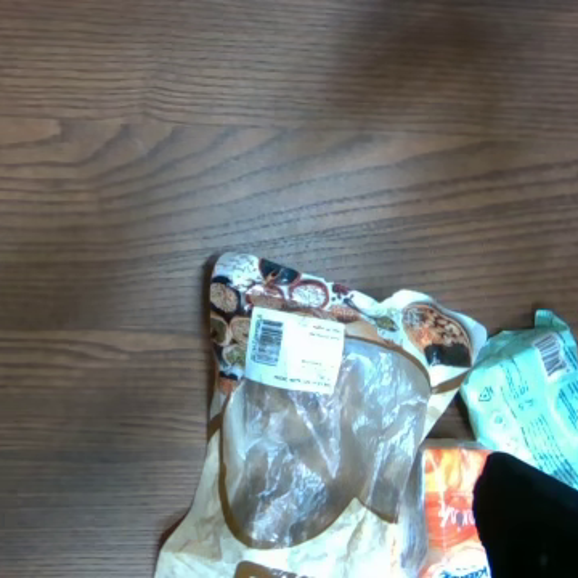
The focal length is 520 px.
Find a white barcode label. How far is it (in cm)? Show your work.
Pixel: (296, 344)
Opposite edges: (249, 343), (341, 360)
Apparent size = sqrt((341 - 249)^2 + (360 - 343)^2) = 94 px
Physical size ≈ 4.8 cm
Depth = focal length * physical size / apparent size = 520 * 4.8 / 94 = 26.6 cm
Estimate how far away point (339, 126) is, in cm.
31.5
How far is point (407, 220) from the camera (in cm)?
32.1
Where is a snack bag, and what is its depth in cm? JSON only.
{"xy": [538, 415], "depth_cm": 31.2}
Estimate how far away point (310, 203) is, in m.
0.32
